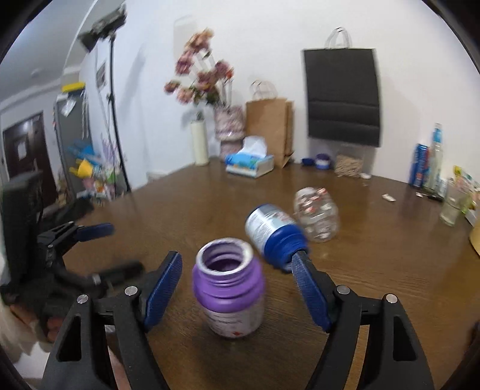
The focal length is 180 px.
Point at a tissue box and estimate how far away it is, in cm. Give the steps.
Pixel: (260, 167)
Edges: (226, 167), (274, 166)
Size in pixels = √((274 - 226)² + (167 - 166)²) = 48 px
Real size ≈ 16.5 cm
Distance = focal length · real size / size in pixels = 180 · 16.5 / 48 = 61.9 cm
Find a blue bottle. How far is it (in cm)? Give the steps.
Pixel: (272, 230)
Edges: (259, 251), (295, 221)
Size in pixels = √((295 - 259)² + (251 - 221)²) = 47 px
Real size ≈ 6.1 cm
Distance = focal length · real size / size in pixels = 180 · 6.1 / 47 = 23.4 cm
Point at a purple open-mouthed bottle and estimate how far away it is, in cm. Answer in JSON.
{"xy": [229, 283], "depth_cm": 12.3}
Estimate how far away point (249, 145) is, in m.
0.620
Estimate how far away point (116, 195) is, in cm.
162.8
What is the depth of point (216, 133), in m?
0.738
